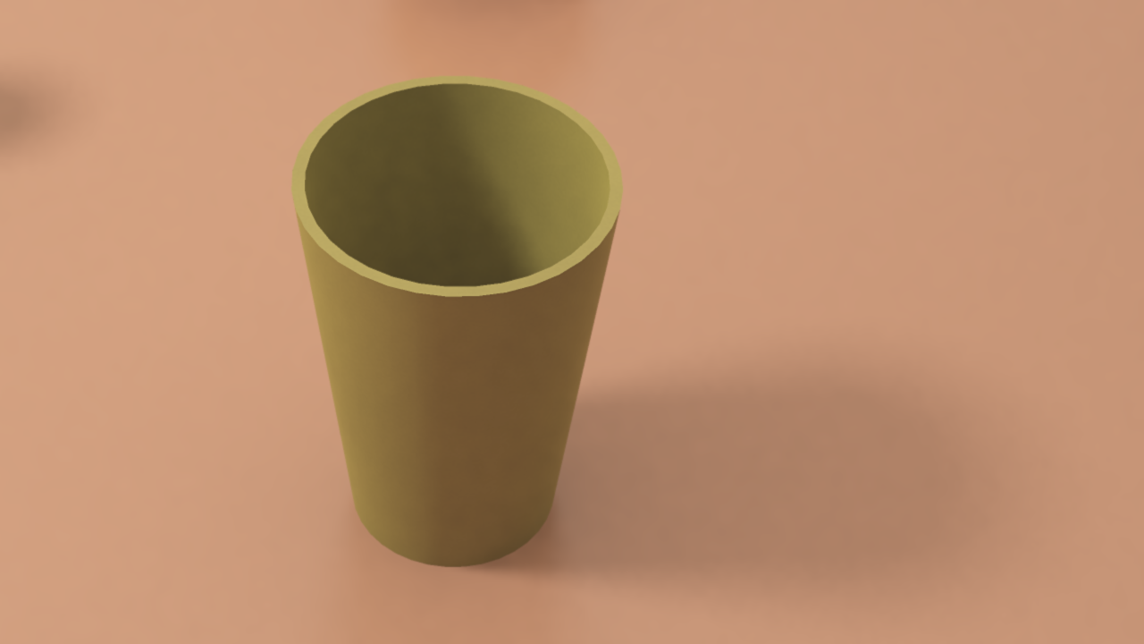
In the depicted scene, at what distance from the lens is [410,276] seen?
0.573m

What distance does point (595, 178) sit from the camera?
530mm

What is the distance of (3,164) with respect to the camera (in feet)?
2.212

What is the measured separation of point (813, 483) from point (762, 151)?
13.6 centimetres

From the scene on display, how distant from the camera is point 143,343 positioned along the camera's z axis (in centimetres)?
62.4

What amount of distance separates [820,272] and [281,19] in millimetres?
202

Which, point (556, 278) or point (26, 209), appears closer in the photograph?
point (556, 278)

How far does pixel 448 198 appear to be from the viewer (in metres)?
0.561

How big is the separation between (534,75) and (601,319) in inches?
4.40

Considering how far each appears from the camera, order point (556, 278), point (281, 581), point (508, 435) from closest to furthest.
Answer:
point (556, 278)
point (508, 435)
point (281, 581)

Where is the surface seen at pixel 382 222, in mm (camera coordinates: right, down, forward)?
(-48, -25, 557)

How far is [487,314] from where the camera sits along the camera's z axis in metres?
0.494

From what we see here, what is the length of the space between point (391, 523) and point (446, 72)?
0.653ft

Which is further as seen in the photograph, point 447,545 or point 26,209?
point 26,209

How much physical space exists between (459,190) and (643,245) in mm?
114

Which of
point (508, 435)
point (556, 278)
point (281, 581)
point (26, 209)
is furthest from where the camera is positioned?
point (26, 209)

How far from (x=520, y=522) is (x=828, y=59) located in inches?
9.15

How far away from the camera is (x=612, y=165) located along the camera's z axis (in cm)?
52.1

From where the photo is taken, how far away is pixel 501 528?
565 mm

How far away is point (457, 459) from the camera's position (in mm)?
536

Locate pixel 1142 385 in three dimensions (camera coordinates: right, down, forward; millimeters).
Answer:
(162, 18, 631)

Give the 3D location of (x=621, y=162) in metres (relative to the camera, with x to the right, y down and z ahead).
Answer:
(0.015, -0.049, 0.688)

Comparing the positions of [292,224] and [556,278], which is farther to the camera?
[292,224]
